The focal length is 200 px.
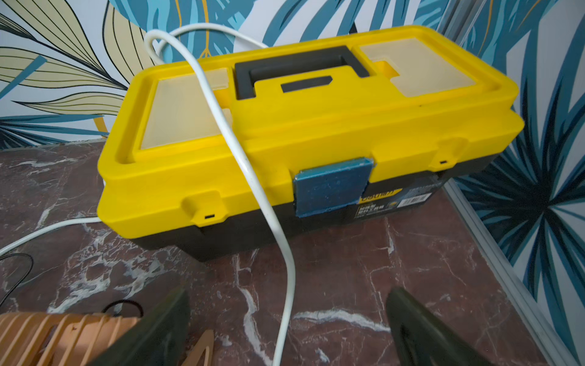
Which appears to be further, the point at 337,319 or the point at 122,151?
the point at 337,319

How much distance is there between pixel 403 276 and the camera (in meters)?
0.262

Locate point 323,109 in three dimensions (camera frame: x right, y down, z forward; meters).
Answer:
(0.030, -0.057, 0.174)

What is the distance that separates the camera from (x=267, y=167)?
16.1 centimetres

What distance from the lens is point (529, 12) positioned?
10.40 inches

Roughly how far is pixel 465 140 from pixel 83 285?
47.0 centimetres

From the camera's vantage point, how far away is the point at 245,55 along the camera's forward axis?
0.754 ft

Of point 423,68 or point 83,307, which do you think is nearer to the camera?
point 423,68

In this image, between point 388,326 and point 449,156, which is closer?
point 449,156

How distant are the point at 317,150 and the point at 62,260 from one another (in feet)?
1.310

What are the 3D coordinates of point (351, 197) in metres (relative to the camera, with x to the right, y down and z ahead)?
(0.061, 0.015, 0.198)

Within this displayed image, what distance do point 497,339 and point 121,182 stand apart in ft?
1.273

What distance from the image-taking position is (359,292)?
254 millimetres

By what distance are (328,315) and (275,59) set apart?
28.1 cm

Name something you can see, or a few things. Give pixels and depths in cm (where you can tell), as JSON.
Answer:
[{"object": "white cord", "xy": [253, 178]}, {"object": "yellow toolbox", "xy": [300, 127], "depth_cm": 16.4}]

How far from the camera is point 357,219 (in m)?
0.291

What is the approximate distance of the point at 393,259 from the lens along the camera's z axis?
274 millimetres

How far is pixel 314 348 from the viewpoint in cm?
22.6
